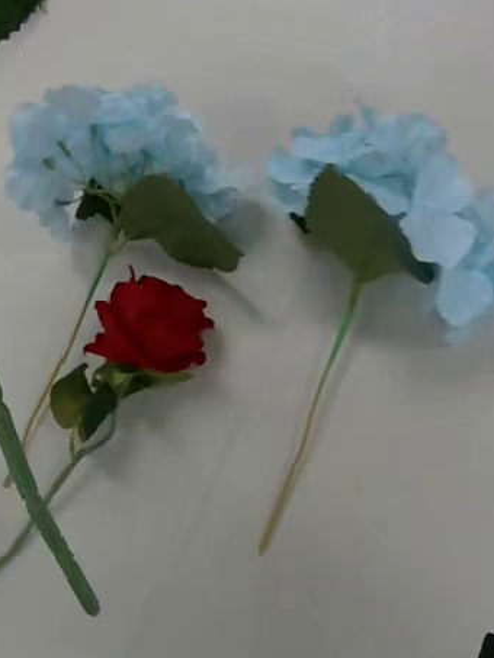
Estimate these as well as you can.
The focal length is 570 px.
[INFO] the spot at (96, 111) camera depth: 383 mm
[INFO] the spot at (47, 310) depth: 469 mm
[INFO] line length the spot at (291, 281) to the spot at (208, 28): 245 mm
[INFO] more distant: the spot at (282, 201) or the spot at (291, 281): the spot at (291, 281)
